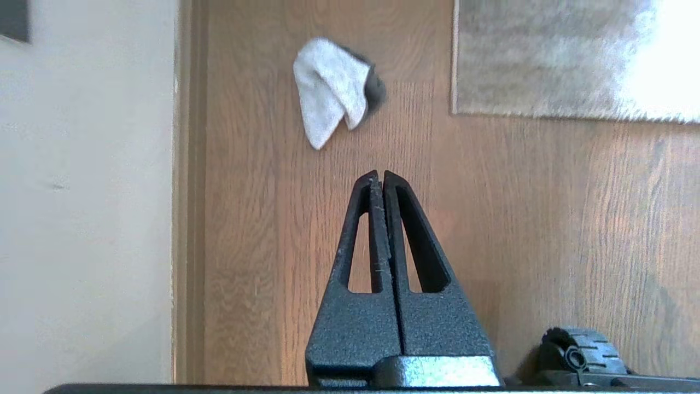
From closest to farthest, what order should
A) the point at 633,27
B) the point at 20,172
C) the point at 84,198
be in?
the point at 20,172 → the point at 84,198 → the point at 633,27

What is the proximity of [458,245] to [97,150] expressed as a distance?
0.510 metres

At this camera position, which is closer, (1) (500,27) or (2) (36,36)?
(2) (36,36)

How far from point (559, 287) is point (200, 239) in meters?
0.599

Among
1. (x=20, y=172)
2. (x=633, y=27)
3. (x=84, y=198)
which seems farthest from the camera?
(x=633, y=27)

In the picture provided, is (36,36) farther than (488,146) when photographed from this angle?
No

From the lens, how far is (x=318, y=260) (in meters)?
0.599

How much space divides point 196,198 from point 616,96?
682 millimetres

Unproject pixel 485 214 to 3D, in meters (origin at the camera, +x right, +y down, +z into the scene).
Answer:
(0.226, 0.018, 0.589)

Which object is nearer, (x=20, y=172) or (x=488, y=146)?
(x=20, y=172)

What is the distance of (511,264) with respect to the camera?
0.593 meters

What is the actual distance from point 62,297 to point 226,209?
281 millimetres

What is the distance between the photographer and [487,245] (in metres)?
0.592

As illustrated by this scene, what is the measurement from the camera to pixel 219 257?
23.54 inches

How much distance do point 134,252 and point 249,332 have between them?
0.825 feet

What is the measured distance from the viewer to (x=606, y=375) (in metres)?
0.424

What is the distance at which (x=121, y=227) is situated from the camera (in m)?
0.410

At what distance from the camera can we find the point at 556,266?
59.1 cm

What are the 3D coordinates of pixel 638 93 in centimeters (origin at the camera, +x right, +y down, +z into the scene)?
(45.9, -17.5, 55.9)

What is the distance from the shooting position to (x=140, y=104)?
0.429 meters

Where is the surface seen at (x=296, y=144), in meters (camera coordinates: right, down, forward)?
(-0.085, -0.096, 0.585)

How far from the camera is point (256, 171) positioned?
58.8 cm

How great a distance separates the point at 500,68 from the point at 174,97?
0.496m
